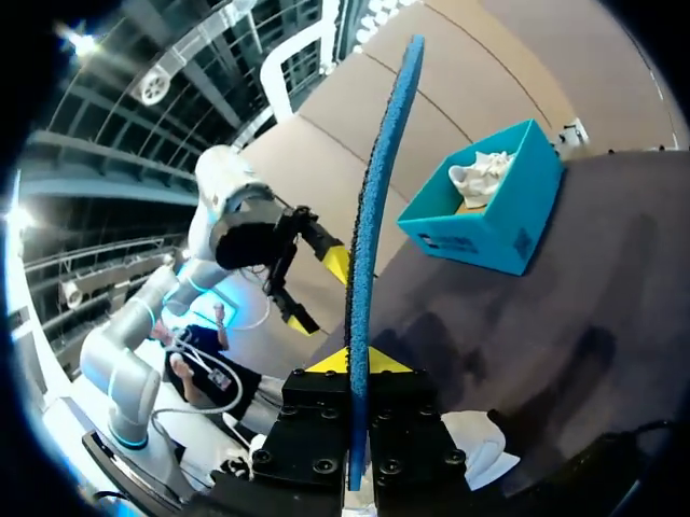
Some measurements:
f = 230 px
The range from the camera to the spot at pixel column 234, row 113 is 14.3 feet.
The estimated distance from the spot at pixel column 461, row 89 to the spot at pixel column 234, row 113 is 19.0 feet.
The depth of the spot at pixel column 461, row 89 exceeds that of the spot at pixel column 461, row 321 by 3.0 feet.
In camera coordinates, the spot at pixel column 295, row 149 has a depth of 5.0 feet.
